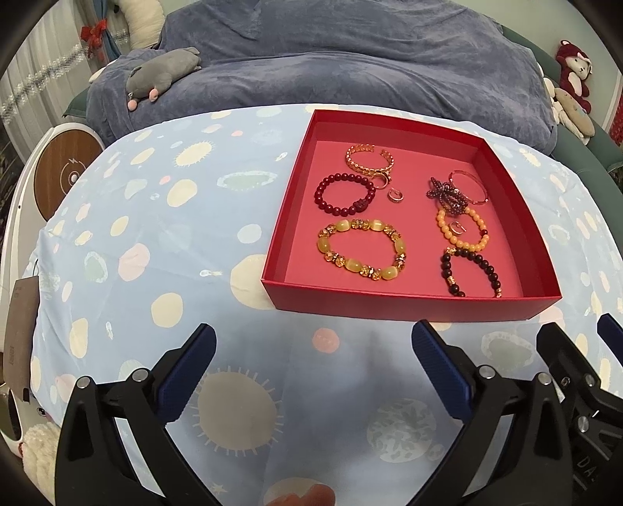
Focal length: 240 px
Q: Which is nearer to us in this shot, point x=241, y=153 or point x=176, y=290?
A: Point x=176, y=290
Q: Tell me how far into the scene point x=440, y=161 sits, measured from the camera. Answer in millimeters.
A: 279 mm
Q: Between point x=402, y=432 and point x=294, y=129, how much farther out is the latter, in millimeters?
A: 205 mm
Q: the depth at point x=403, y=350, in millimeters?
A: 156 mm
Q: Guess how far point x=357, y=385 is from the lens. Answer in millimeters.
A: 145 mm
